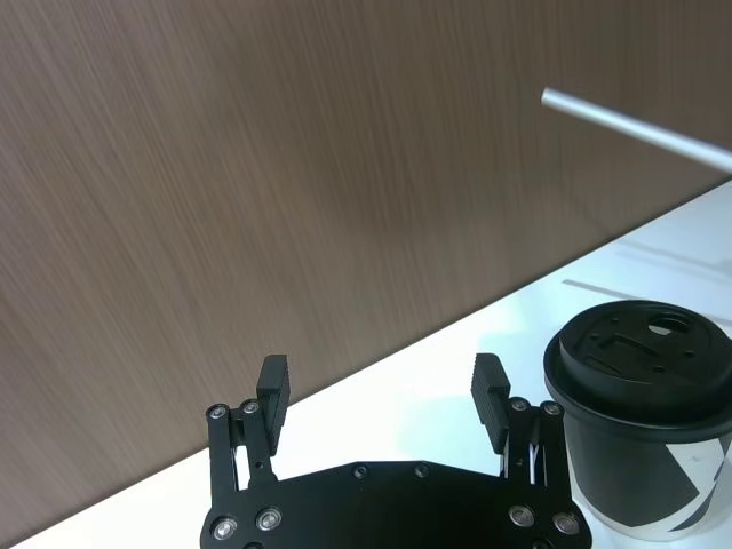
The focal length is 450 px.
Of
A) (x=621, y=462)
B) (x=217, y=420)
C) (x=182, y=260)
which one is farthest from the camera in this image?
(x=182, y=260)

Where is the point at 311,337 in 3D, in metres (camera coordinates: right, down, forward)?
(-0.048, 0.055, 0.406)

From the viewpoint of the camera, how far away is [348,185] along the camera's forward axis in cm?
37.8

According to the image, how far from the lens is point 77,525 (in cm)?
35.3

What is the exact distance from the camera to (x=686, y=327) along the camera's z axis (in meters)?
0.217

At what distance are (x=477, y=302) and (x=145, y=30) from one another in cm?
37.4

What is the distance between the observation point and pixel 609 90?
0.471 m

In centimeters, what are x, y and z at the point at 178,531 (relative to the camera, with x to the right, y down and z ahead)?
(-13.5, 18.5, 32.4)

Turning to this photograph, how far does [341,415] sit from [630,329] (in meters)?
0.244

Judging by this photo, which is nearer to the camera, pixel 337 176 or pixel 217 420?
pixel 217 420

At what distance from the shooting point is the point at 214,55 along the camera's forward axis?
30.8 centimetres

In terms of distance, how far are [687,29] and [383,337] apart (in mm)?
476

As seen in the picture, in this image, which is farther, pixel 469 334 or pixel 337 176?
pixel 469 334

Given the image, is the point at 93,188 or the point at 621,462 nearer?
the point at 621,462

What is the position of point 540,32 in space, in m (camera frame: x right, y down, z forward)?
(0.163, -0.226, 0.413)

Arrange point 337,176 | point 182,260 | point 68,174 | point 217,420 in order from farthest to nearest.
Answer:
point 337,176 > point 182,260 > point 68,174 > point 217,420

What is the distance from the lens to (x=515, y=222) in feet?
1.538

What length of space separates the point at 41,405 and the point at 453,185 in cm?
38.0

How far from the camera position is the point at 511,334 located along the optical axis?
0.427 m

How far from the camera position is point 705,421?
0.184m

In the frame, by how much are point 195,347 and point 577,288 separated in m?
0.374

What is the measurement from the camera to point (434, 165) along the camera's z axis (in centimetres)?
40.8

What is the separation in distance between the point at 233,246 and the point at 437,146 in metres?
0.198
